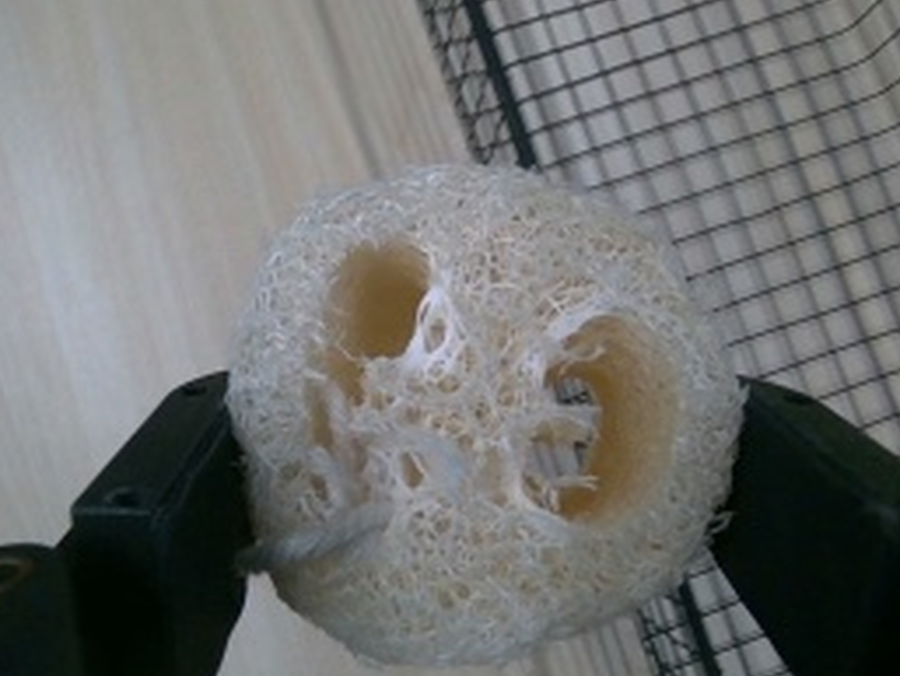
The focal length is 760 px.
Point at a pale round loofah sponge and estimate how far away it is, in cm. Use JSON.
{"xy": [467, 288], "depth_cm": 7.5}
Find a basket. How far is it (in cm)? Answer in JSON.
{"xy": [838, 103], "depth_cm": 26.3}
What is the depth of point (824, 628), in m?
0.073
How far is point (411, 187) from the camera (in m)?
0.078
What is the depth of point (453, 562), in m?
0.072
